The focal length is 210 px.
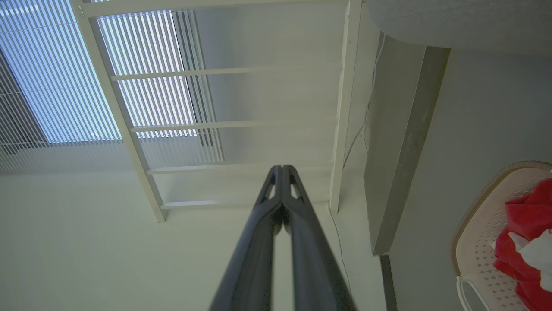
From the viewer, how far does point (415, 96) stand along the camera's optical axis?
62.7 cm

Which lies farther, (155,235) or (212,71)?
(155,235)

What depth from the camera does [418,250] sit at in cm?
75.3

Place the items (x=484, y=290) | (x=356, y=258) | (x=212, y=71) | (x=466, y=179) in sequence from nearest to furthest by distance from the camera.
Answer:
(x=484, y=290), (x=466, y=179), (x=212, y=71), (x=356, y=258)

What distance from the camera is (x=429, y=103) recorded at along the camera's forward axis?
0.632m

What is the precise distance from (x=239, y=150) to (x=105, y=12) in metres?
0.721

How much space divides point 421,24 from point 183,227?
1.126 m

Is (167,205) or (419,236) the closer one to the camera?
(419,236)

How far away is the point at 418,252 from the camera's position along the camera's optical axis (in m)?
0.748

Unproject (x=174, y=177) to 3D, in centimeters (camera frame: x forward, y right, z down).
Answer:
(108.3, -52.1, 11.9)

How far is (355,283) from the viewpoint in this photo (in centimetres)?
93.0

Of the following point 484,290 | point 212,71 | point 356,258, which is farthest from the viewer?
point 356,258

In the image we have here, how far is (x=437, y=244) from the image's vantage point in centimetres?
64.9

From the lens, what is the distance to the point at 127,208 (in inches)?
42.42

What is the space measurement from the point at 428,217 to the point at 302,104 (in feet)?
2.203

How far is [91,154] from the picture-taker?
1155 mm

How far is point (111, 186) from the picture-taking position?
1130mm

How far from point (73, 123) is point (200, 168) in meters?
0.815

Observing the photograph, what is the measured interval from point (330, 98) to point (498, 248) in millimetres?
789

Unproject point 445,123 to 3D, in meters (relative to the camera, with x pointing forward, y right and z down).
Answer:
(0.598, 0.486, -0.089)

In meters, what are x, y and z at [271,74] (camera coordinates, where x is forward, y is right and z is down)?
(0.961, -0.024, -0.361)

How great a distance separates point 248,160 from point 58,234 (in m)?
1.057

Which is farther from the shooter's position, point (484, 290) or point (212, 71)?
point (212, 71)
